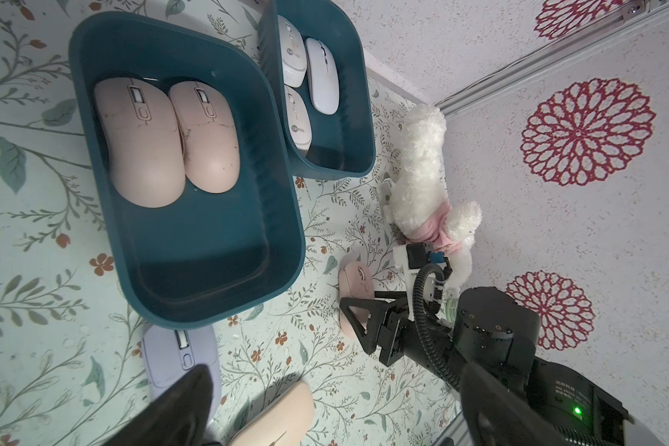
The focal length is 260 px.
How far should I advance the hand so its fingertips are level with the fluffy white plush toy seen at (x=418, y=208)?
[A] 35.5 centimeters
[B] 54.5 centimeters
A
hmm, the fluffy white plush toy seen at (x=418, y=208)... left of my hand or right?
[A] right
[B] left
A
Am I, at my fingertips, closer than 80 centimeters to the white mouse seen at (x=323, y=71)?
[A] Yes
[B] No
A
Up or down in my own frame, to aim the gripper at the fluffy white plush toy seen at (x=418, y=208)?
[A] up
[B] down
B
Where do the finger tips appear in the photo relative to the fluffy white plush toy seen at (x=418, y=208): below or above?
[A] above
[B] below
B
